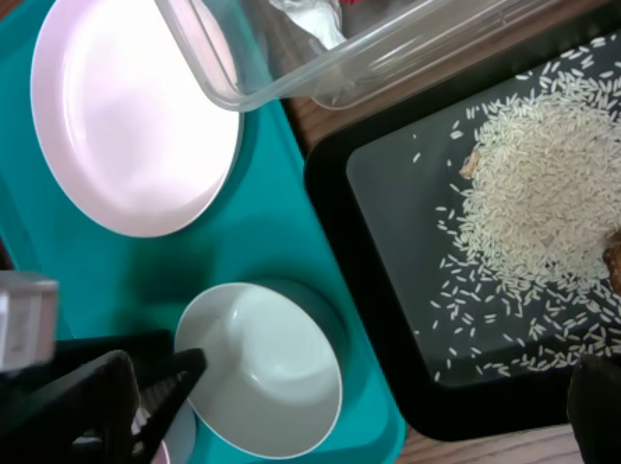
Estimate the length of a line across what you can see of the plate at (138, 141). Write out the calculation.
Physical size ~ 18.3 cm
Edge pixels: (50, 8), (196, 216)
Size in the image = sqrt((196 - 50)**2 + (216 - 8)**2) = 254 px
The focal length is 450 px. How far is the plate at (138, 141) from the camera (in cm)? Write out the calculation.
Depth = focal length * physical size / size in the image = 450 * 18.3 / 254 = 32.4 cm
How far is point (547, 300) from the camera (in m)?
0.26
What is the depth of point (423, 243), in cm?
28.0
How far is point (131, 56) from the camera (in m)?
0.33
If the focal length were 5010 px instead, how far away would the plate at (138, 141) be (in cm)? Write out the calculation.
Depth = focal length * physical size / size in the image = 5010 * 18.3 / 254 = 361.0 cm
